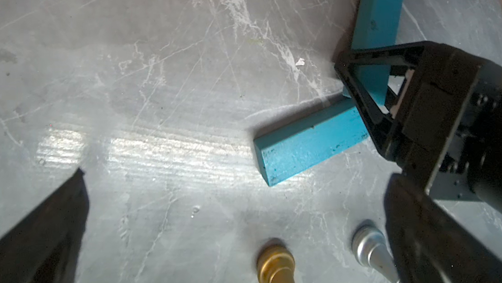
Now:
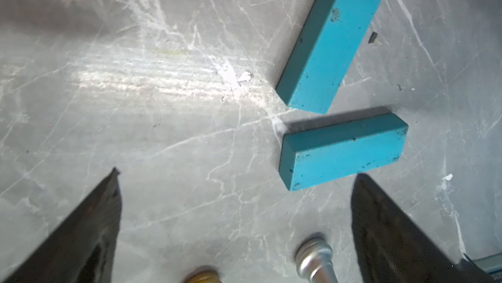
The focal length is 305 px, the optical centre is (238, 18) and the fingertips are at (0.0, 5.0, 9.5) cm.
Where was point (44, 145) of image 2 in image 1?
[172, 104]
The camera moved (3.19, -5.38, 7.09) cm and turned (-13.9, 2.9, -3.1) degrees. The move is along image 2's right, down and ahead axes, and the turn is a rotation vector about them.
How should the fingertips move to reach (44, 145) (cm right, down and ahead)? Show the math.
Same point in image 1: (172, 104)
Lens distortion: small
Without the rotation = (172, 104) rotated by (13.9, -2.9, 3.1) degrees = (156, 24)
Parallax in y = 24 - 145 = -121 px
Pixels from centre = 24 - 18 = 6 px
Depth = (focal length · move down - pixels from centre · move ahead) / parallax = (305 · (-5.38) - 6 · 7.09) / (-121) = (-1640.9 - 42.54) / (-121) = -1683.44 / (-121) = 13.9 cm
Right of the camera ≈ -8.9 cm
Down from the camera ≈ 5.4 cm
Offset = (right, down, depth) - fingertips = (-8.9, 5.4, 13.9) - (0.0, 5.0, 9.5) = (-8.9, 0.4, 4.4) cm
Would the fingertips close on that exact spot? no
